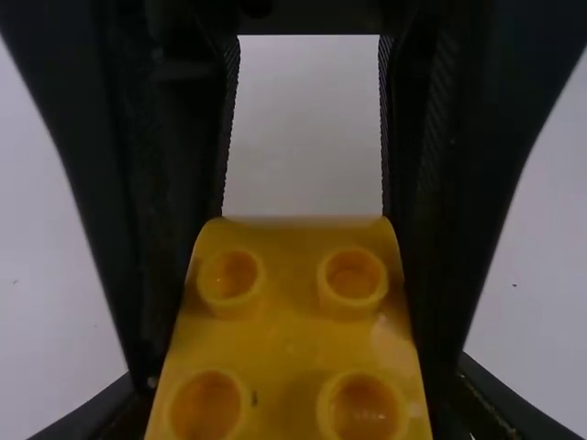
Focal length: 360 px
Hey, is the studded yellow block at (294, 321) within 4 inches of your fingertips right now?
Yes
